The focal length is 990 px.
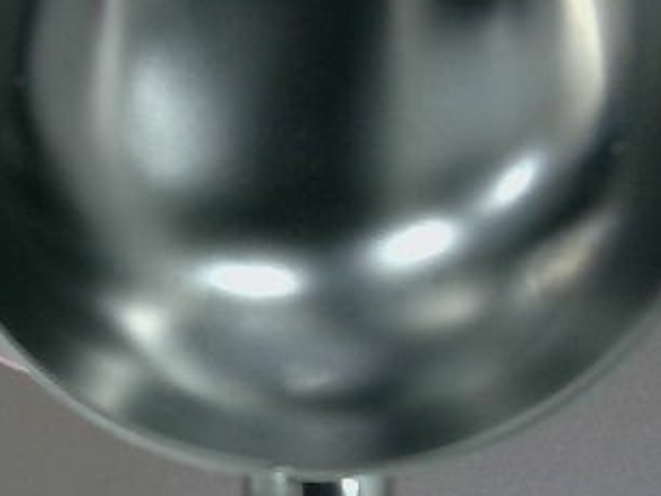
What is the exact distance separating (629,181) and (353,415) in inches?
1.64

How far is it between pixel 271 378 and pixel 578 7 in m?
0.057

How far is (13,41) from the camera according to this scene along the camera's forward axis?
11.6cm

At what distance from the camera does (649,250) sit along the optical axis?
115 millimetres

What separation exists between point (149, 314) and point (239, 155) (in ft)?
0.070

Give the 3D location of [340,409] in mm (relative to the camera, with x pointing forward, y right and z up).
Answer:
(107, 1, -17)

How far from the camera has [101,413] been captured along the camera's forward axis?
0.105m

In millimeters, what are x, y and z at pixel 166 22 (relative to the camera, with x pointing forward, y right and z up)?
(119, -20, 27)

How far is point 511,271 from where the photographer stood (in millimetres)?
113

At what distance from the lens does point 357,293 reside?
11.2 cm

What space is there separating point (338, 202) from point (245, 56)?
0.068 feet

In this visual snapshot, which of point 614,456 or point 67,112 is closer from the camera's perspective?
point 67,112

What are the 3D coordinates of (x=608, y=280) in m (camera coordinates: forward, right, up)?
(0.113, 0.030, -0.004)

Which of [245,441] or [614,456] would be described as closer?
[245,441]

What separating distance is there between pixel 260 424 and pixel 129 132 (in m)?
0.038

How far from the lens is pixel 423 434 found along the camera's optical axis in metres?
0.107

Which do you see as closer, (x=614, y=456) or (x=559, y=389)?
(x=559, y=389)

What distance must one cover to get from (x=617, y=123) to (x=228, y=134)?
0.045m

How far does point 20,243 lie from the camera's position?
0.110 meters

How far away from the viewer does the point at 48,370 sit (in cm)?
10.5

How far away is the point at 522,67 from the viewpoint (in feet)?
0.397
